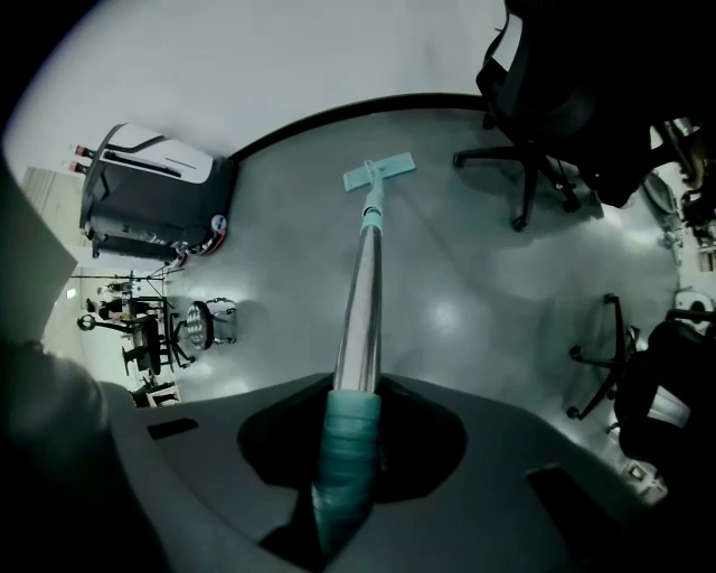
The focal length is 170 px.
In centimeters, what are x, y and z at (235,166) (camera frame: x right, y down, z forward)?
(-108.1, -106.5, 110.6)

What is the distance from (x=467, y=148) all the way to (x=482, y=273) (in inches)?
26.18

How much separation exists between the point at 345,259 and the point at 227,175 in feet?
4.207

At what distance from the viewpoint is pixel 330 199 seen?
0.848 metres

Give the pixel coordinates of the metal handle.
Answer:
[364,297]

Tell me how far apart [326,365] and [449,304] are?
2.172 ft

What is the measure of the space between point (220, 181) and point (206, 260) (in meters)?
0.681

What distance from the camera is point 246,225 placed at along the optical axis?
3.404 feet

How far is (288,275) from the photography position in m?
0.906

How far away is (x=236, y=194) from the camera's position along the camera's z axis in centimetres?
110.8

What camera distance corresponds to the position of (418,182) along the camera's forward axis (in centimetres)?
71.7

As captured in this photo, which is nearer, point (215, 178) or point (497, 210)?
point (497, 210)

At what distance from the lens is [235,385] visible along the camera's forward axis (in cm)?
104.9

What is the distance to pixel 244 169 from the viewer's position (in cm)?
110.6

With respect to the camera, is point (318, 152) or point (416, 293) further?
point (318, 152)

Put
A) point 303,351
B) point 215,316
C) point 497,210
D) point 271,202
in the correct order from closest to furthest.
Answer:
point 497,210
point 303,351
point 271,202
point 215,316

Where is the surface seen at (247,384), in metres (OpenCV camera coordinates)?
(-0.803, 0.710, 1.003)

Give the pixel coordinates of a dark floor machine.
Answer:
[156, 189]

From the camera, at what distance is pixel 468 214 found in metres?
0.650
